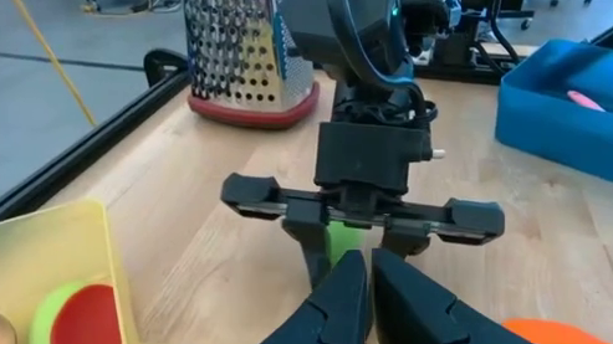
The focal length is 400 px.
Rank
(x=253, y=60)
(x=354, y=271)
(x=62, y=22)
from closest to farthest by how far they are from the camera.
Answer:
(x=354, y=271)
(x=253, y=60)
(x=62, y=22)

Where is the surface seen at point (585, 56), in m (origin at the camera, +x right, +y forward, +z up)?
(0.348, 0.490, 0.144)

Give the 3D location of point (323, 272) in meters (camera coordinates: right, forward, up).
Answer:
(0.012, 0.270, -0.069)

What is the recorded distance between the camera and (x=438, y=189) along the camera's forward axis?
37.8cm

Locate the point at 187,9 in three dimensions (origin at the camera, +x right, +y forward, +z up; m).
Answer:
(-0.126, 0.441, 0.172)

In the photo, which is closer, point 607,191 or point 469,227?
point 469,227

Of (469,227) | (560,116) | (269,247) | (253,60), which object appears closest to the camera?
(469,227)

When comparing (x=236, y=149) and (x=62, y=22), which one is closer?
(x=236, y=149)

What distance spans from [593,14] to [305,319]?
4252mm

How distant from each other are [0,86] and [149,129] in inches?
121.28

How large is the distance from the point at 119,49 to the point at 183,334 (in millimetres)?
3610

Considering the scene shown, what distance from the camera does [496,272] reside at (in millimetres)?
294

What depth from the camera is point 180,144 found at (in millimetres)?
463

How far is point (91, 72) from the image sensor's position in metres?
3.027

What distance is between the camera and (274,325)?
0.268m

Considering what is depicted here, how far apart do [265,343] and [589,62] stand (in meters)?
0.583

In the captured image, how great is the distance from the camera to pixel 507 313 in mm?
266

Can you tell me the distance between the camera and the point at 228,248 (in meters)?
0.329

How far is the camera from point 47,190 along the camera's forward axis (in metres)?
0.393

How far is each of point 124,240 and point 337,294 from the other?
12.32 inches

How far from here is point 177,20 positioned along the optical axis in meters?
3.944

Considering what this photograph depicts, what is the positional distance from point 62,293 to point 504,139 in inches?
16.94

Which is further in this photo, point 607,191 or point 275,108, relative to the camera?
point 275,108
